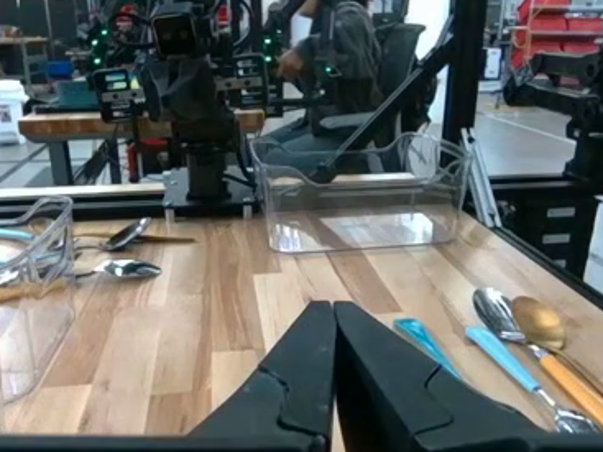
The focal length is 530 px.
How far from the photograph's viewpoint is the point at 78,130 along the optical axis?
5.287 ft

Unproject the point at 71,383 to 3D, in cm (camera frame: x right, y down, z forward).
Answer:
(-17.3, 11.8, 39.1)

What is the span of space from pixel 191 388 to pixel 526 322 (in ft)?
0.934

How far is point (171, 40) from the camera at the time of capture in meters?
0.565

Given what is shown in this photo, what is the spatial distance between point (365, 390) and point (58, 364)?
1.317ft

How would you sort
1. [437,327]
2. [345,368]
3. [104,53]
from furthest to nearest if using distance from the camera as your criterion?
[104,53]
[437,327]
[345,368]

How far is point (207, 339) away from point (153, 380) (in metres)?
0.065

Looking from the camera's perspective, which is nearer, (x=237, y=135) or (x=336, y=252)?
(x=336, y=252)

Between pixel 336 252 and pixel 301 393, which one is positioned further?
pixel 336 252

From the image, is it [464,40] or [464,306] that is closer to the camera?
[464,306]

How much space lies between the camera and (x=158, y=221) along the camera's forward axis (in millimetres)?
722

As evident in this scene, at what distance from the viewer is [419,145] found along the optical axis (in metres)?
0.777

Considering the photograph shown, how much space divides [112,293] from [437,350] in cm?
31.5

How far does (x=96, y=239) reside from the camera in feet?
2.173

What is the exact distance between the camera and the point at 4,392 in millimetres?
381

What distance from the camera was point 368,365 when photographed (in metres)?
0.077

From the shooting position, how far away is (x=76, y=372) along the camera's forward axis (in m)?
0.404

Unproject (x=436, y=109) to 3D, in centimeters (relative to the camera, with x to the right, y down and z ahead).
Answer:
(20.1, -17.5, 80.6)

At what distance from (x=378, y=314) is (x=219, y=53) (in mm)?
343

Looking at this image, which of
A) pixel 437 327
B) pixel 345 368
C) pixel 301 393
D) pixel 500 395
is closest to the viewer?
pixel 301 393

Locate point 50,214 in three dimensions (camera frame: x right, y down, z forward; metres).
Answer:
(-0.347, -0.016, 0.721)

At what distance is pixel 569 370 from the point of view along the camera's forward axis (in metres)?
0.410

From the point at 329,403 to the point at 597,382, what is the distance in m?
0.404
